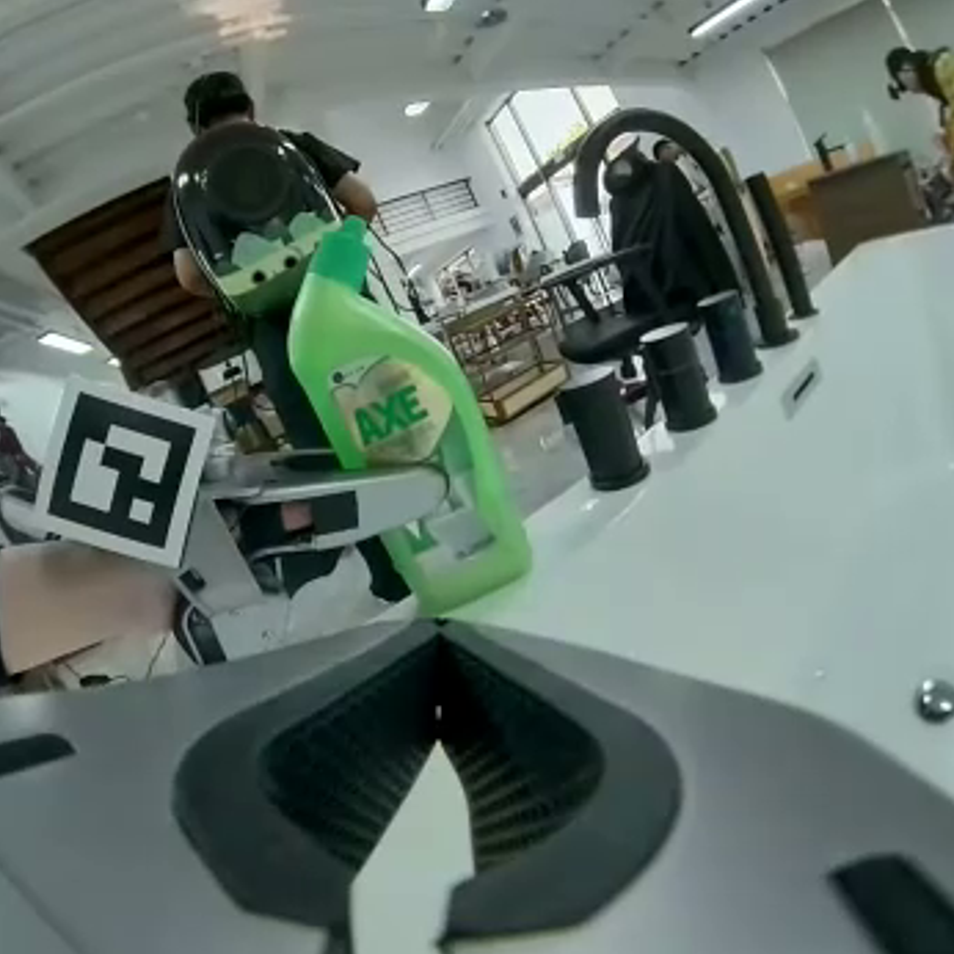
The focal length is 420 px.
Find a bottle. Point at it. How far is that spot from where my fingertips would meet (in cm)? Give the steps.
Where the fingertips would meet: pixel (412, 619), depth ≈ 10.7 cm
Bottle: pixel (392, 398), depth ≈ 22.3 cm
Forward = object depth − fingertip depth = 22.3 − 10.7 = 11.6 cm
Right of the fingertips ≈ -1.8 cm
Down from the fingertips ≈ -6.6 cm
Total distance = √(forward² + right² + down²) = √(11.6² + (-1.8)² + (-6.6)²) = 13.5 cm
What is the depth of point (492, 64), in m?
3.13
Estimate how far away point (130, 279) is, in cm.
314.7
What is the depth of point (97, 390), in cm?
13.7
